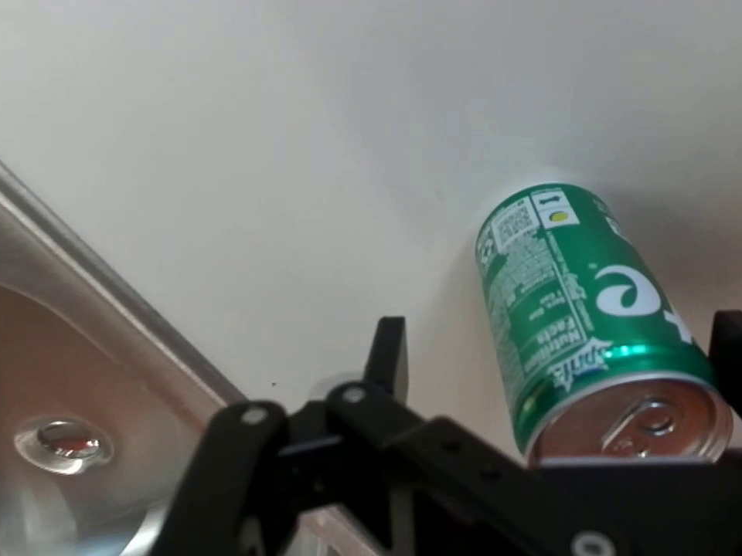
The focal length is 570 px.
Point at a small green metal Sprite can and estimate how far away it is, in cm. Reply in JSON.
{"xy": [613, 396], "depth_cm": 13.5}
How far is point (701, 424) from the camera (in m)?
0.144
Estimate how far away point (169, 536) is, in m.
0.081
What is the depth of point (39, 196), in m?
0.188
